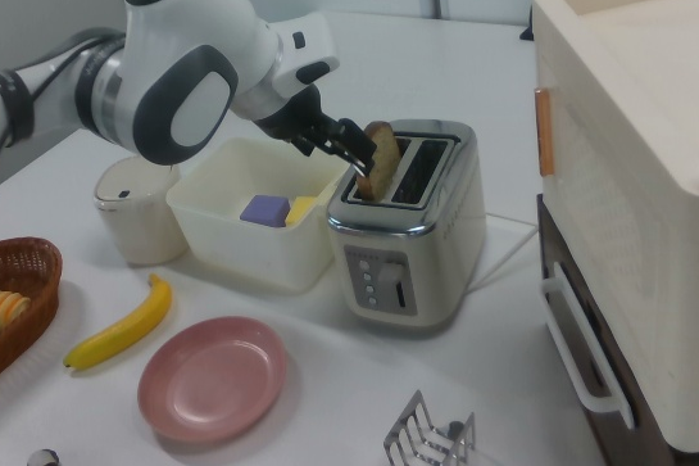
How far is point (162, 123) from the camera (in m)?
0.650
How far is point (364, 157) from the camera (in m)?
0.835
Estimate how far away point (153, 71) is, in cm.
65.0
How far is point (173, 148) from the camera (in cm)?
66.8
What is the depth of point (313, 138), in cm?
83.8
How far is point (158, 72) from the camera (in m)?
0.651
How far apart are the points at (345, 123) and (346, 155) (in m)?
0.055
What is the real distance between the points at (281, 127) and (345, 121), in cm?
6.7
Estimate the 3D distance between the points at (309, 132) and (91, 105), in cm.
24.4
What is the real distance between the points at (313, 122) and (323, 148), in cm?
4.4
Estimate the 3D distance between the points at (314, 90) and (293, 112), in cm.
4.1
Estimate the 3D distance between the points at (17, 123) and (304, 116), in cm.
27.8
